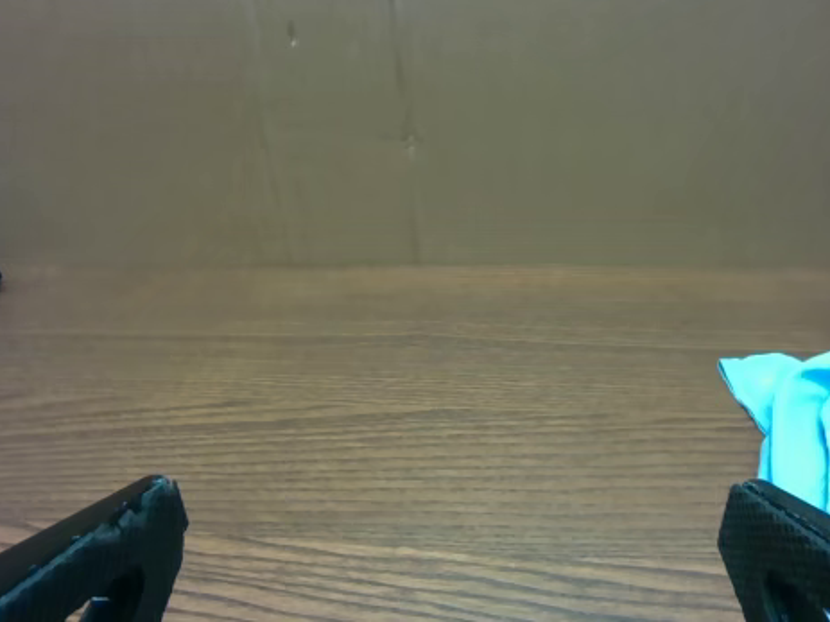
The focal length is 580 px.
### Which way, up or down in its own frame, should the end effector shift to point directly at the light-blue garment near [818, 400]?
Down.

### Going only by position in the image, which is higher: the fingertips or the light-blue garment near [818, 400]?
The light-blue garment near [818, 400].

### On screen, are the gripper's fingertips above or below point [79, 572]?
Above.

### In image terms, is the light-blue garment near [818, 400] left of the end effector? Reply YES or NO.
NO.

